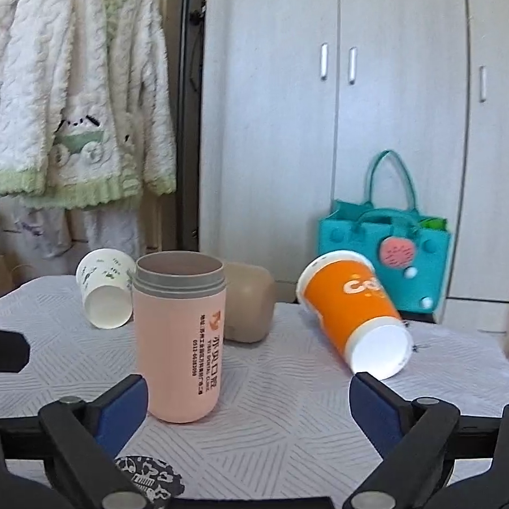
- What's the minimum gripper opening that fits around the orange cup at (341, 286)?
- About 6.8 cm.
- distance camera the orange cup at (341, 286)
- About 40.1 cm.
